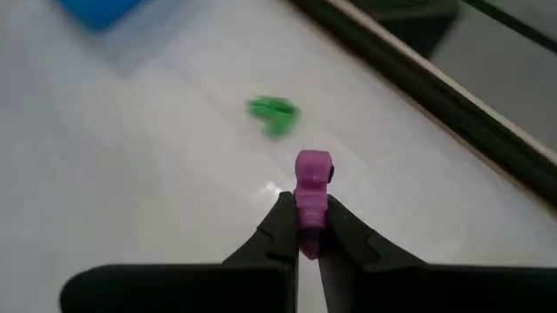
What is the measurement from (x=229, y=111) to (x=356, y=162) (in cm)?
12.4

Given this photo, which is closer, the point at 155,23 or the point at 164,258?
the point at 164,258

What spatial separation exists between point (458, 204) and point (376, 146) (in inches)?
3.10

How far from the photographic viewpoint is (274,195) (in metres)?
0.235

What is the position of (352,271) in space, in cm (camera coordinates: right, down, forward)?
(1.7, 2.7, 6.5)

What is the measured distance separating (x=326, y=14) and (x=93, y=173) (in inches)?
10.38

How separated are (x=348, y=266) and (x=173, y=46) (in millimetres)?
295

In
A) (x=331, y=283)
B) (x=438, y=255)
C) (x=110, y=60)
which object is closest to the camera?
(x=331, y=283)

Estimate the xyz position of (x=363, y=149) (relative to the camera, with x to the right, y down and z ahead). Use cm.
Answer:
(7.3, -0.6, 24.4)

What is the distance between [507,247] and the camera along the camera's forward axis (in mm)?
210

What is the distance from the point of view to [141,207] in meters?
0.235

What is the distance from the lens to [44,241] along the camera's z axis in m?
0.228

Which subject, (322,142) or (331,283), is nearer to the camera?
(331,283)

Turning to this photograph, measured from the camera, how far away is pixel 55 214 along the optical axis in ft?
0.773

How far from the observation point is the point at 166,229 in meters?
0.228

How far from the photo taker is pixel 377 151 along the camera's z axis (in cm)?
24.3

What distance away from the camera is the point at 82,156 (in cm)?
25.5

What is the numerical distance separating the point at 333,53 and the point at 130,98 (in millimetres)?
202

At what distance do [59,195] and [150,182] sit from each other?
0.256 feet

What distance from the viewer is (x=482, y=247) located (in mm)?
211

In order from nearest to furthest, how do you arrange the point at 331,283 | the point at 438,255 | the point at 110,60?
the point at 331,283
the point at 438,255
the point at 110,60

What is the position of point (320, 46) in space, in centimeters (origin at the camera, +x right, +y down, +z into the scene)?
(4.3, -11.1, 28.6)
